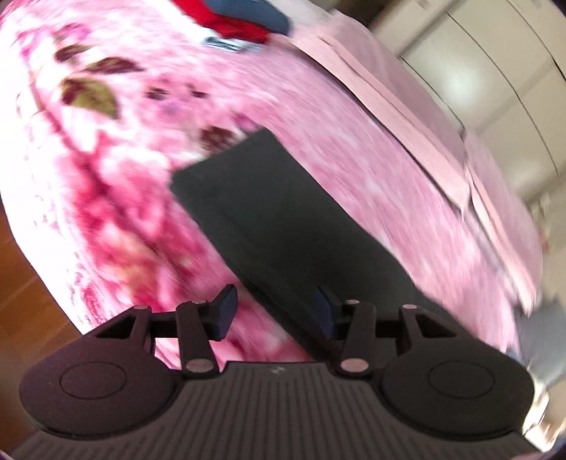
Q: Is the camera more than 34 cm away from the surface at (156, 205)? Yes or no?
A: No.
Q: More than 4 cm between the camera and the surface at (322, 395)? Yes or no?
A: Yes.
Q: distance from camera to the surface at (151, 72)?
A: 22.8 cm.
